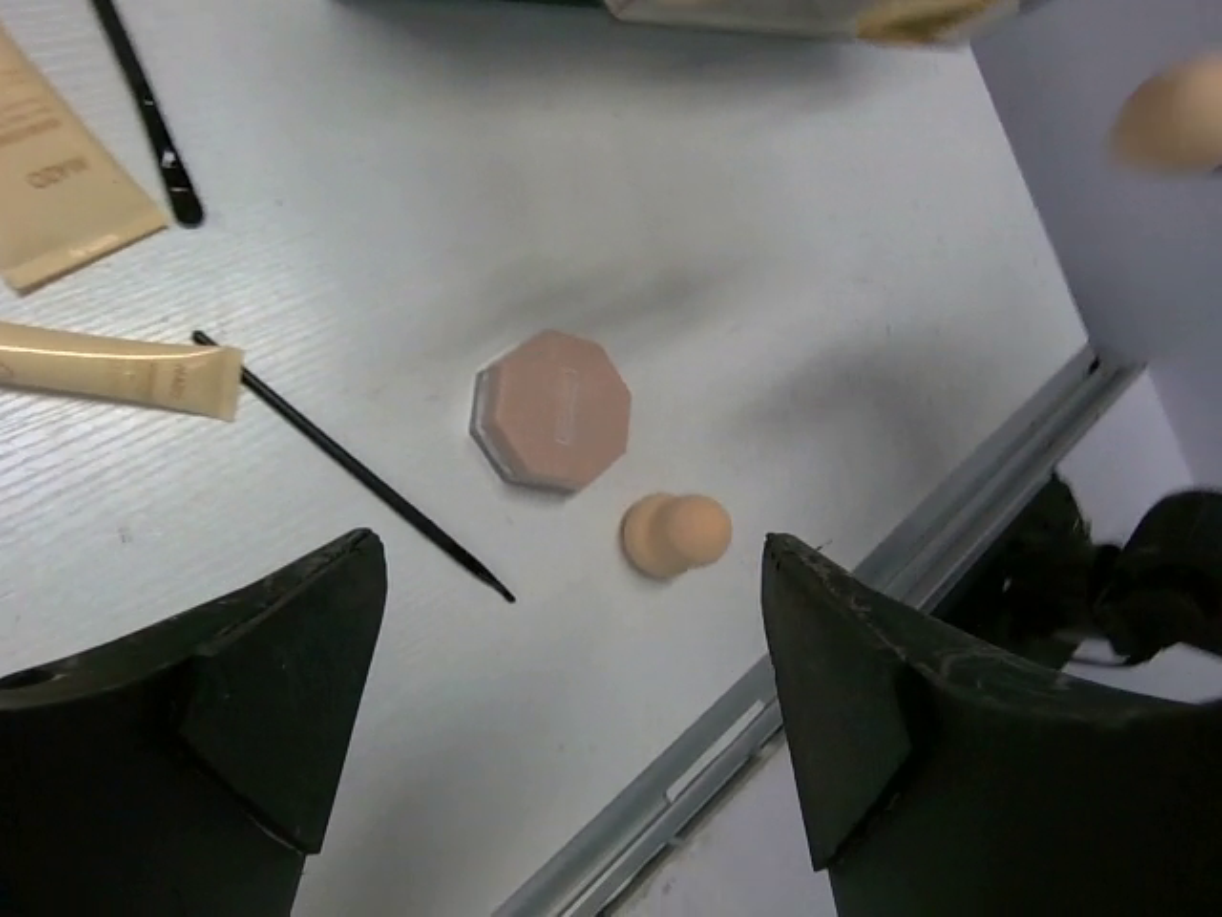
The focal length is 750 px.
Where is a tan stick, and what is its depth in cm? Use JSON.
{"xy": [115, 369], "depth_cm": 24.8}
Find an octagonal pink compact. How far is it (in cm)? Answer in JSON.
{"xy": [550, 407], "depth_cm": 31.4}
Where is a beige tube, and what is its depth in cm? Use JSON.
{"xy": [58, 163], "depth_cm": 24.8}
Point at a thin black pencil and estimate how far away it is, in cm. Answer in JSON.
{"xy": [371, 480], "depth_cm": 29.8}
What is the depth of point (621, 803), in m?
0.34
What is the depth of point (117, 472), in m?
0.26
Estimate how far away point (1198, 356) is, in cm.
61.3
